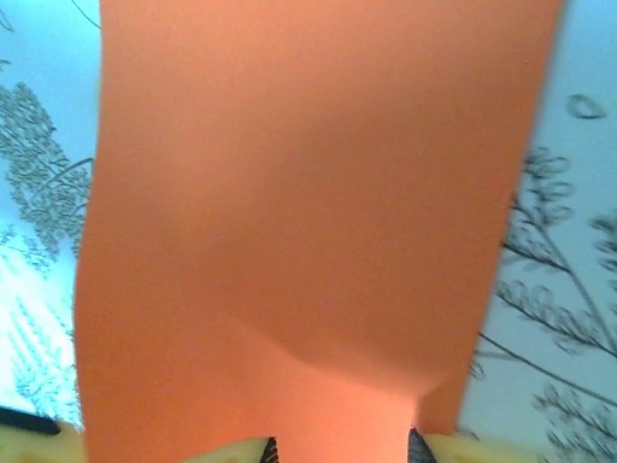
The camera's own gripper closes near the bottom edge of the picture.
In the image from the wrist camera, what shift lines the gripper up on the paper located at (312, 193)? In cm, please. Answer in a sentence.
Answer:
Centering the claw on the paper means moving it 0.6 centimetres left and 4.8 centimetres up.
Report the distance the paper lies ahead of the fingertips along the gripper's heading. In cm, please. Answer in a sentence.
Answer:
The approach-axis offset between the TCP and the paper is 1.9 centimetres.
